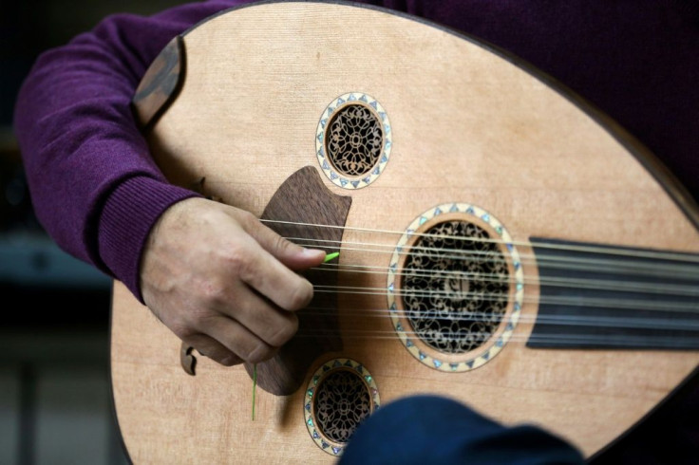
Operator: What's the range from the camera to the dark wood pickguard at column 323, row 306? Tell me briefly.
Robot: Somewhere near 86.5 cm.
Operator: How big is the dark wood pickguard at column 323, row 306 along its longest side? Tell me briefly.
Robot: 16.3 cm or so.
